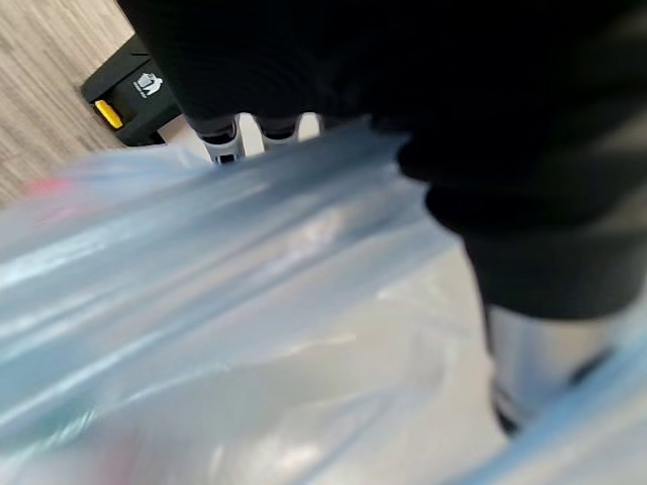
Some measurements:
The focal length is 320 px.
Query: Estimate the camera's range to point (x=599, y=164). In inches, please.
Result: 2.1
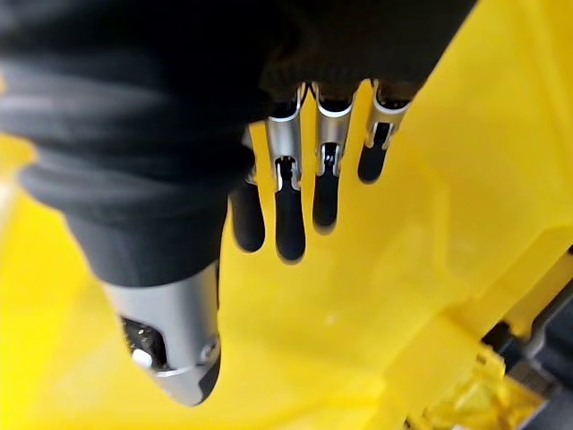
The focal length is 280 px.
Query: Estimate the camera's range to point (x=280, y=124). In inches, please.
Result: 4.2
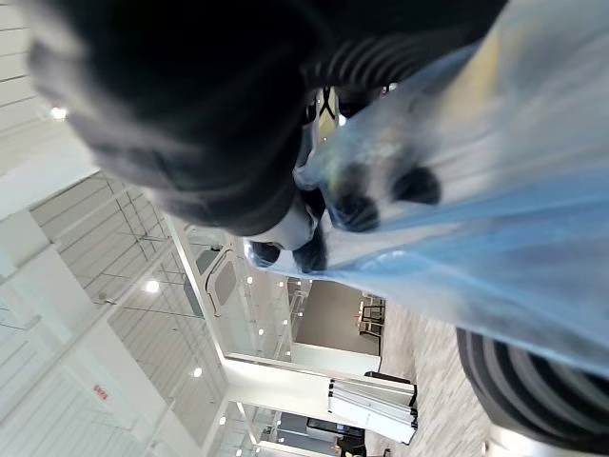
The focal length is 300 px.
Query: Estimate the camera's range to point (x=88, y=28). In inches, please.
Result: 1.5
